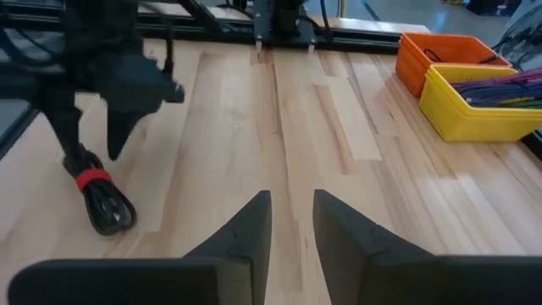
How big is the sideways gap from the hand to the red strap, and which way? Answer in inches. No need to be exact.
8 in to the left.
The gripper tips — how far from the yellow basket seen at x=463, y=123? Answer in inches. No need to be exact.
About 15 in.
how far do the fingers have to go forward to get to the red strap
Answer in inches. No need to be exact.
About 6 in.
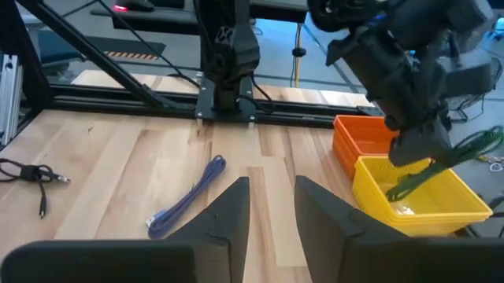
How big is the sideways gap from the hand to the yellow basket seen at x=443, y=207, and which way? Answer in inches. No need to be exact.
12 in to the right.
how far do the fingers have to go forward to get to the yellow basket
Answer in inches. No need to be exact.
About 10 in.
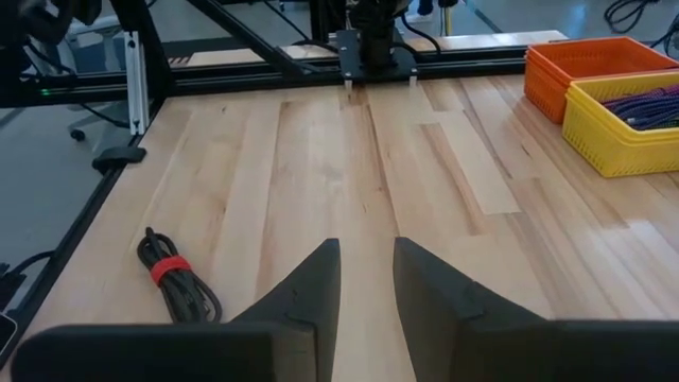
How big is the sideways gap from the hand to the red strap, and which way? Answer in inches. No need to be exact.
6 in to the left.
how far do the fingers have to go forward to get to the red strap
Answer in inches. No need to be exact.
About 7 in.
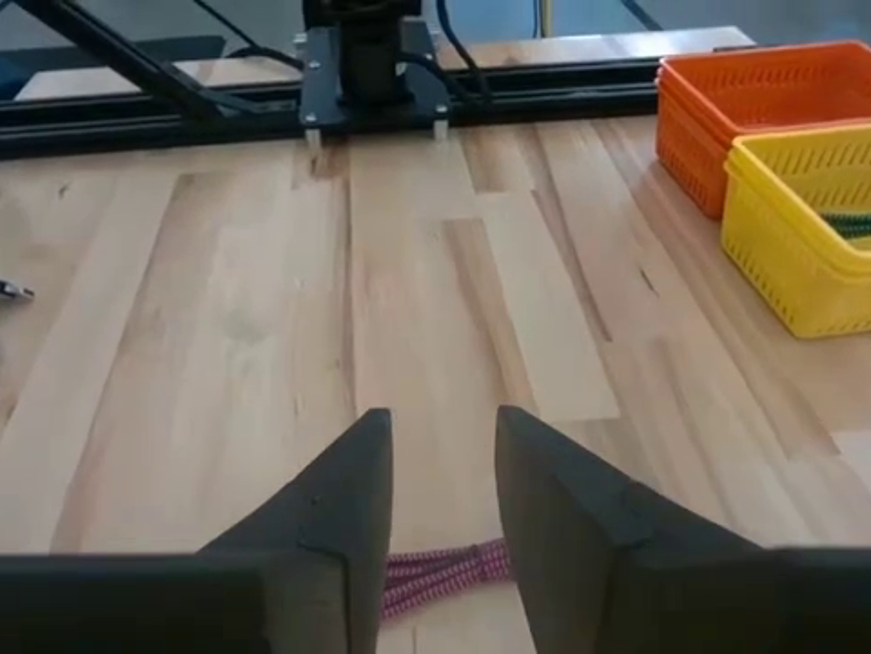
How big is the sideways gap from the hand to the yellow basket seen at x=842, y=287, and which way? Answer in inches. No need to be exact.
8 in to the right.
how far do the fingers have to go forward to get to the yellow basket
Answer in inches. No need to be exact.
About 7 in.
